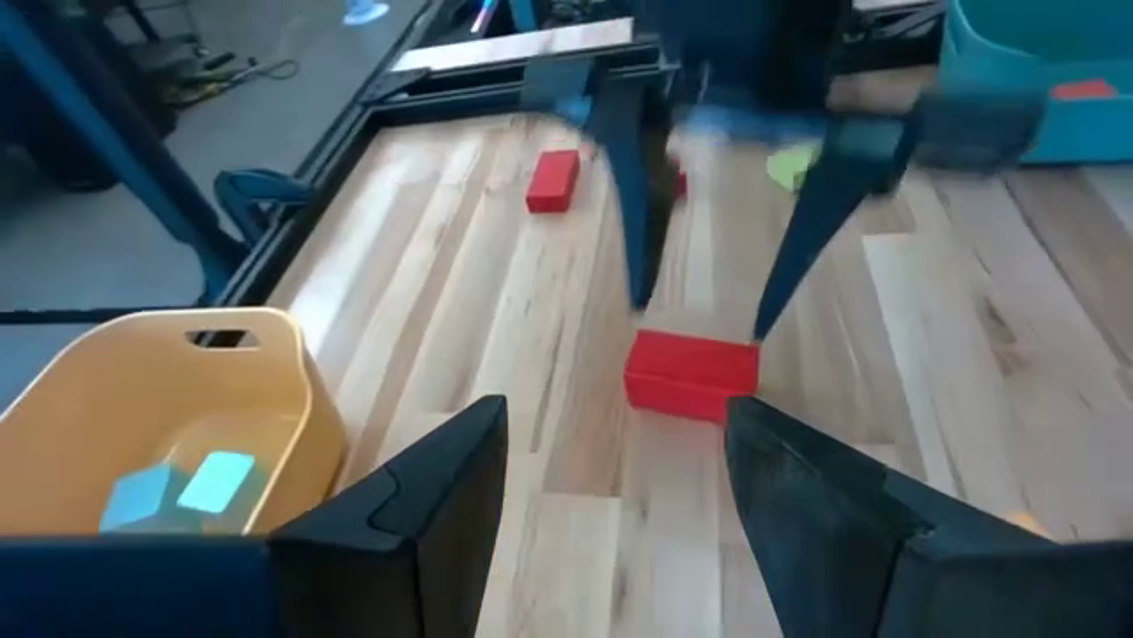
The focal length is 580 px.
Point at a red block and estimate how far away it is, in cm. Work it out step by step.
Pixel: (685, 371)
Opposite edges: (626, 368), (754, 386)
Apparent size = sqrt((754 - 626)^2 + (386 - 368)^2) = 129 px
Actual size ≈ 5.9 cm
Depth = focal length * actual size / apparent size = 580 * 5.9 / 129 = 26.5 cm
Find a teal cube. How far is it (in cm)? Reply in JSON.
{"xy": [222, 493], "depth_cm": 27.1}
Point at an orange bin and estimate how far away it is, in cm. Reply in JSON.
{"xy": [144, 399], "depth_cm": 31.9}
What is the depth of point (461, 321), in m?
0.37
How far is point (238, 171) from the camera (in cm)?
47.0
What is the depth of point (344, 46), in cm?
329.3
